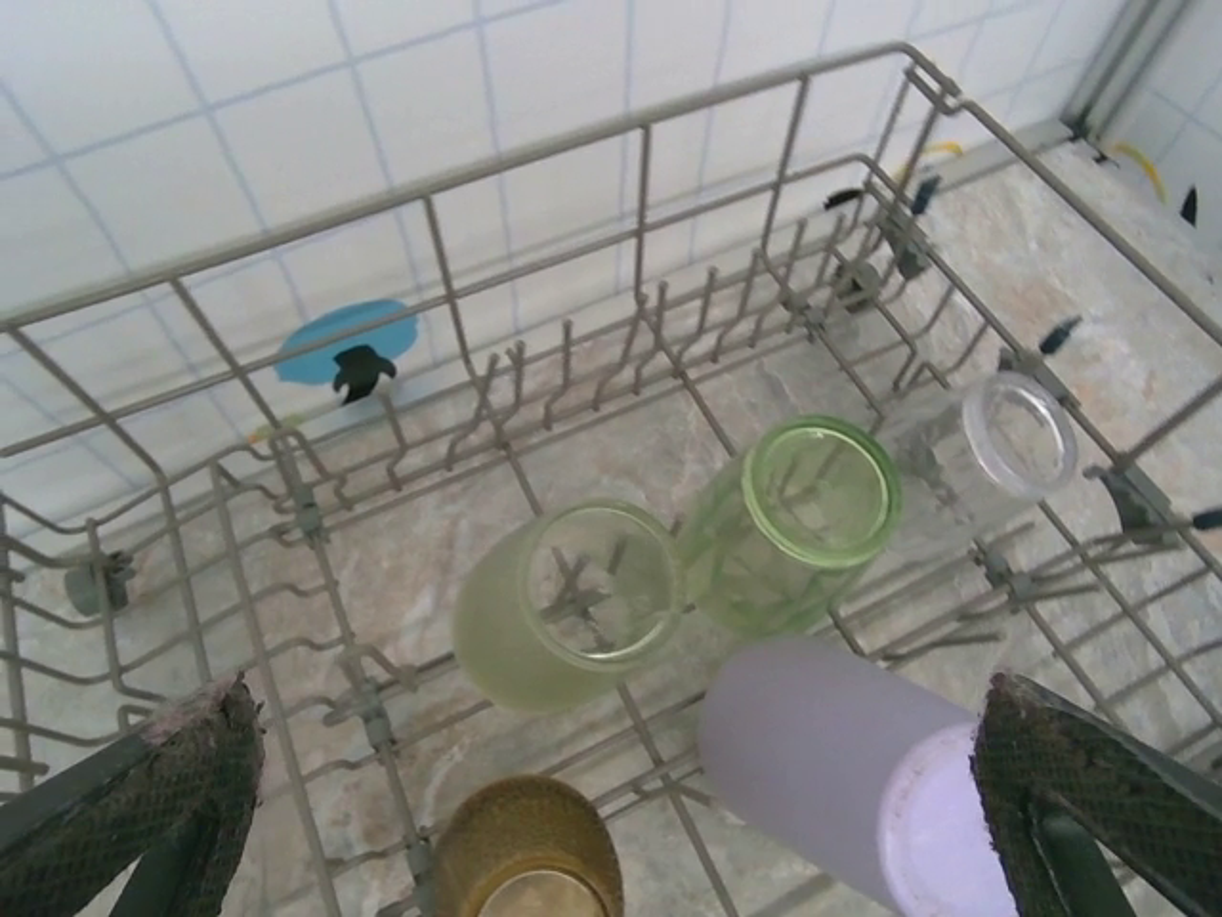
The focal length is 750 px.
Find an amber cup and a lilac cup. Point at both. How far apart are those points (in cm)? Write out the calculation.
Amber cup: at (526, 851), depth ≈ 23.8 cm
Lilac cup: at (841, 761), depth ≈ 23.1 cm
Offset in the image plane ≈ 10.3 cm
Depth offset = 23.8 − 23.1 = 0.7 cm
Total distance = √(offset in the image plane² + depth offset²) = √(10.3² + 0.7²) = 10.3 cm
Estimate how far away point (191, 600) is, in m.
0.393
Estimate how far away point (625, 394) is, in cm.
46.8
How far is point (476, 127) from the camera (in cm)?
38.2
